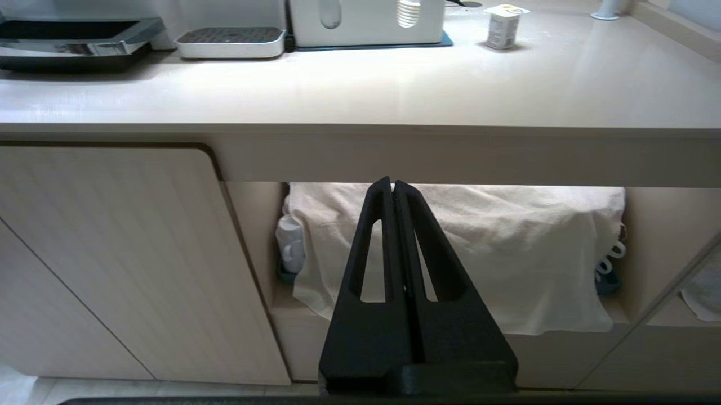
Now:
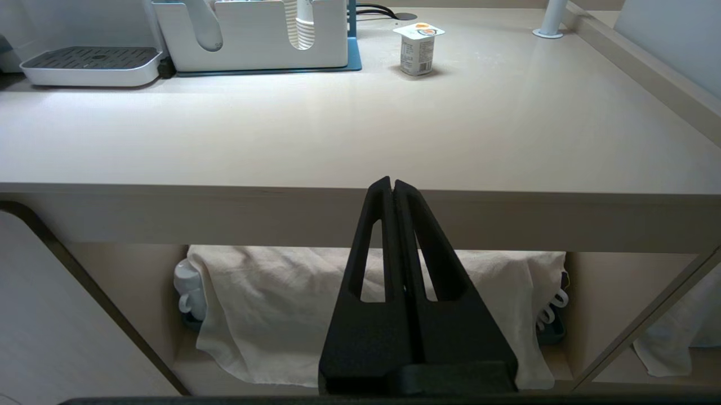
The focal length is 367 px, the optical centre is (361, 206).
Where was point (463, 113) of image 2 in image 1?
[552, 76]
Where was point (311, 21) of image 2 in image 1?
[416, 3]
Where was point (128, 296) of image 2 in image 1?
[252, 239]
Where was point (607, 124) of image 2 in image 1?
[677, 82]
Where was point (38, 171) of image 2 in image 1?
[227, 116]
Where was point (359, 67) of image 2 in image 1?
[451, 43]
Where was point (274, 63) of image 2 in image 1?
[380, 39]
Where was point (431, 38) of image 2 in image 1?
[518, 16]
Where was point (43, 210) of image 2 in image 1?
[224, 150]
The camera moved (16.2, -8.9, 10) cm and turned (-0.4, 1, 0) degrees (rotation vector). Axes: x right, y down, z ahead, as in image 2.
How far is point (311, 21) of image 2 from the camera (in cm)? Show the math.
Match in image 1: (416, 3)
Lens distortion: small
Without the rotation = (416, 3) rotated by (0.4, -1, 0) degrees = (410, 0)
Shift in x = 410 - 311 = 99 px
Pixels from centre = 410 - 361 = 49 px
Depth = (focal length * move right - pixels from centre * move ahead) / shift = (367 * 16.2 - 49 * 10) / 99 = (5945.4 - 490) / 99 = 5455.4 / 99 = 55.1 cm
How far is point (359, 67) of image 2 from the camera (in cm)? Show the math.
Match in image 1: (451, 43)
Lens distortion: small
Without the rotation = (451, 43) rotated by (0.4, -1, 0) degrees = (445, 41)
Shift in x = 445 - 359 = 86 px
Pixels from centre = 445 - 361 = 84 px
Depth = (focal length * move right - pixels from centre * move ahead) / shift = (367 * 16.2 - 84 * 10) / 86 = (5945.4 - 840) / 86 = 5105.4 / 86 = 59.4 cm
